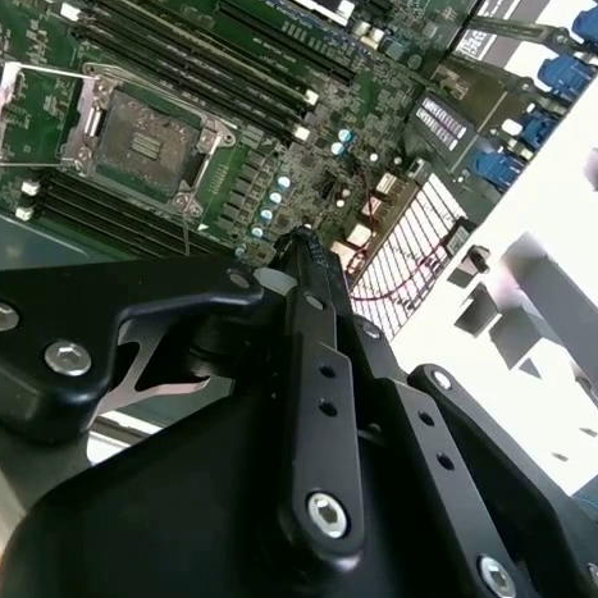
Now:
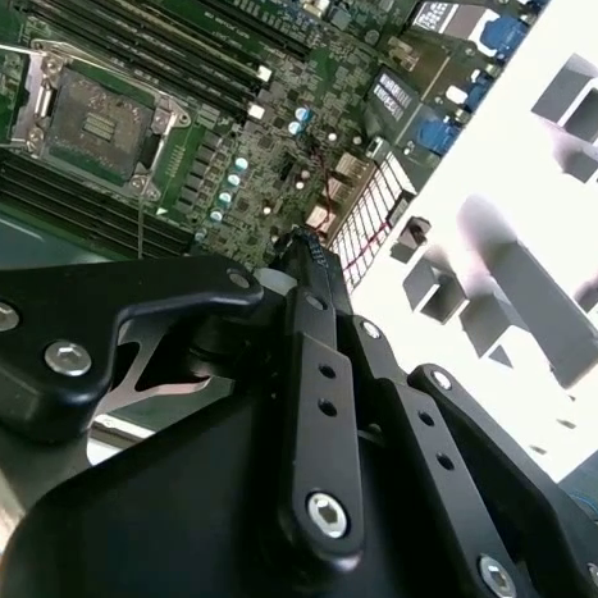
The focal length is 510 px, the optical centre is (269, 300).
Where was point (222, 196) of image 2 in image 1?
[263, 213]
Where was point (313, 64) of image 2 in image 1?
[356, 87]
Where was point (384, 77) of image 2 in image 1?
[430, 103]
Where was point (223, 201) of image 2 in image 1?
[264, 218]
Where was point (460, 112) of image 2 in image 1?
[514, 142]
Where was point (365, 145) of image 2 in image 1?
[406, 165]
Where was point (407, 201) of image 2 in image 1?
[467, 230]
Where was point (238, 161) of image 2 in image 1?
[281, 180]
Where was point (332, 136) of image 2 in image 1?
[373, 156]
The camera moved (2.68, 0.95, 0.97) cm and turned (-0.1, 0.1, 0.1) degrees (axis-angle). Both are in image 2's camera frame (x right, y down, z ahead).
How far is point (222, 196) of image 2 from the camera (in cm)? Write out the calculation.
Same point in image 1: (263, 213)
Lens distortion: small
With the camera's turn undone = (263, 213) rotated by (0.1, -0.1, -0.1) degrees = (262, 212)
Parallax in x = 262 − 222 = 40 px
Pixels from centre = 262 − 269 = -7 px
Depth = (focal length × move right − pixels from centre × move ahead) ÷ parallax = (510 × 2.68 − (-7) × 0.97) ÷ 40 = (1366.8 − (-6.79)) ÷ 40 = 1373.59 ÷ 40 = 34.3 cm
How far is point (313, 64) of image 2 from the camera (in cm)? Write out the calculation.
Same point in image 1: (356, 87)
Lens distortion: small
With the camera's turn undone = (356, 87) rotated by (0.1, -0.1, -0.1) degrees = (355, 86)
Parallax in x = 355 − 313 = 42 px
Pixels from centre = 355 − 269 = 86 px
Depth = (focal length × move right − pixels from centre × move ahead) ÷ parallax = (510 × 2.68 − 86 × 0.97) ÷ 42 = (1366.8 − 83.42) ÷ 42 = 1283.38 ÷ 42 = 30.6 cm
